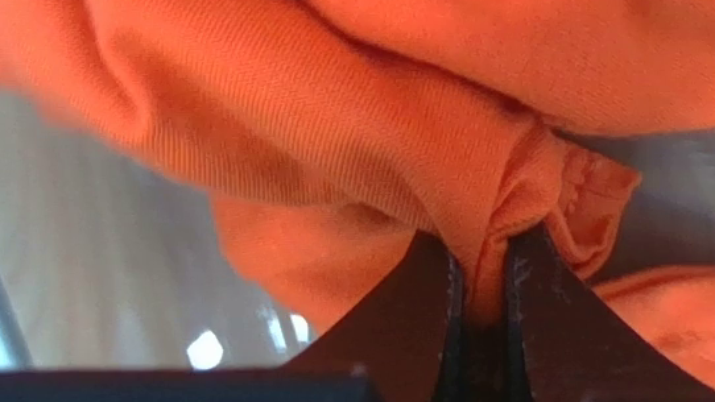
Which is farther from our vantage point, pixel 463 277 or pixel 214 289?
pixel 214 289

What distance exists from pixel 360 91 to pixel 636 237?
0.089 metres

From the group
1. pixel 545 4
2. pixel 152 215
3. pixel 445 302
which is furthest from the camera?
pixel 152 215

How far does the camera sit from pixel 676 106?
5.13 inches

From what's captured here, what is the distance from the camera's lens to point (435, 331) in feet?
0.293

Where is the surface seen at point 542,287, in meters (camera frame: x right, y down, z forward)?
(0.022, 0.010, 0.099)

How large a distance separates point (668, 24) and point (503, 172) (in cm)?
3.5

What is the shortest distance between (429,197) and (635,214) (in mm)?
79

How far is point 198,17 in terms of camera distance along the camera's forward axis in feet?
0.383

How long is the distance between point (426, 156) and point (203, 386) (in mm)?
83

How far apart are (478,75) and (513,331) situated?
0.043m

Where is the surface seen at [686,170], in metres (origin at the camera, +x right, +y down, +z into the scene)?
(0.069, -0.006, 0.173)

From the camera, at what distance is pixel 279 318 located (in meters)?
0.193

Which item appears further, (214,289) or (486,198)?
(214,289)

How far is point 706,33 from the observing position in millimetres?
124

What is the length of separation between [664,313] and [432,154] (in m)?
0.076

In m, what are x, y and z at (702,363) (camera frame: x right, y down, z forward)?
(0.069, 0.033, 0.167)

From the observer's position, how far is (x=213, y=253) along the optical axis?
0.191 metres

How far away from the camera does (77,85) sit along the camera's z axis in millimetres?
125

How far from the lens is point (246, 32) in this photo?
117mm

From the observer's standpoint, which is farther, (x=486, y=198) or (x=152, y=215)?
(x=152, y=215)

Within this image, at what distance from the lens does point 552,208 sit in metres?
0.124

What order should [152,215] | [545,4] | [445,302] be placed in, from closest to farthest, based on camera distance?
1. [445,302]
2. [545,4]
3. [152,215]
